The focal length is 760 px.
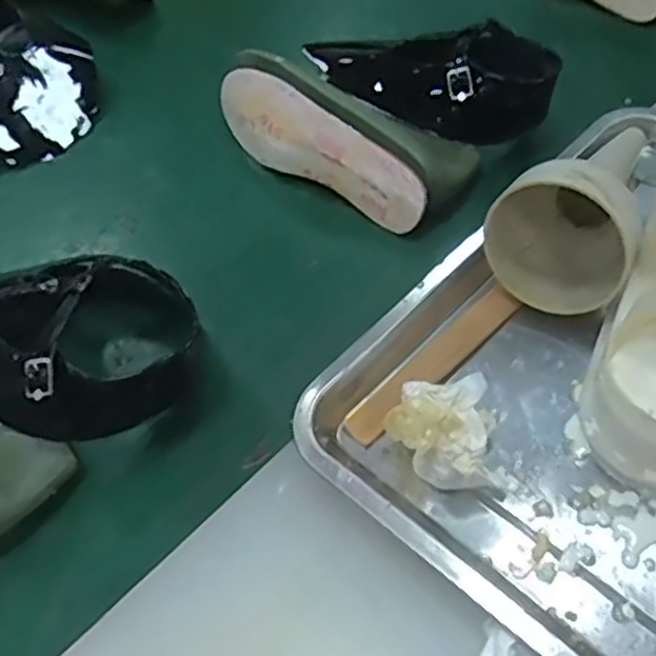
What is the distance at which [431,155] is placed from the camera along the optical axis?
23.16 inches

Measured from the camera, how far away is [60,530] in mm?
489

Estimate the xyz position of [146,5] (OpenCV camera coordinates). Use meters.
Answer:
(-0.196, -0.352, 0.845)

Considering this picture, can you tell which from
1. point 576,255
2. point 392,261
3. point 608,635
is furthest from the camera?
point 392,261

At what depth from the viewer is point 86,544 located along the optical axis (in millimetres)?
480

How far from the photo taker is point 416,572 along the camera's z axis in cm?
39.5

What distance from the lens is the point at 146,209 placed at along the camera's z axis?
67.6cm

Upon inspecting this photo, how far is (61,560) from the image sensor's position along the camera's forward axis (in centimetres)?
47.7

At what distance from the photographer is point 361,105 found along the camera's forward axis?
0.617m

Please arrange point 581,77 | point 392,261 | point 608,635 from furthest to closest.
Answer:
point 581,77
point 392,261
point 608,635

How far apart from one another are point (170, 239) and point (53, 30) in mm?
280

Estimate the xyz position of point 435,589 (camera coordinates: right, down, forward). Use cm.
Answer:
(5.6, 13.5, 39.0)

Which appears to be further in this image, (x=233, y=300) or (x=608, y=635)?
(x=233, y=300)

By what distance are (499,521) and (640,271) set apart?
0.552 feet

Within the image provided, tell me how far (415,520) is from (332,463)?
0.056 metres

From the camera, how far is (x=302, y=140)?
63.4cm

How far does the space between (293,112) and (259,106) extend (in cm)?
3.9

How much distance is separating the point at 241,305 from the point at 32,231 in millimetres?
213

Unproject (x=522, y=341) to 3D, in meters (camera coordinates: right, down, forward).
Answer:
(0.126, 0.009, 0.481)

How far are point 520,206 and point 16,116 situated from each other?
50.5 centimetres

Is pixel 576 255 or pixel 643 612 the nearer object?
pixel 643 612

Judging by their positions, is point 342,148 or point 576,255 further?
point 342,148

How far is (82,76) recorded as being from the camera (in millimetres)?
744
